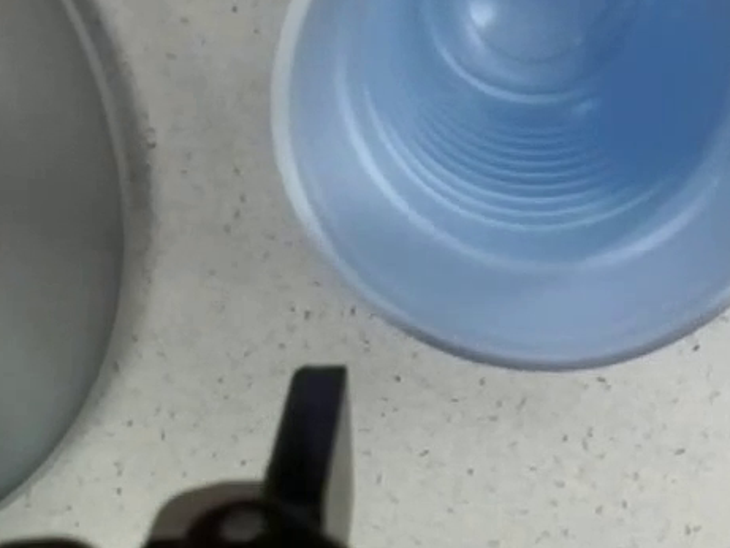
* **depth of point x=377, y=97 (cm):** 24
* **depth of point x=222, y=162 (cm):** 33
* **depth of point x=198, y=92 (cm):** 32
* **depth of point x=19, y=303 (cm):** 35
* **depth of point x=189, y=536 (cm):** 12
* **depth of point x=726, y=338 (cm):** 32
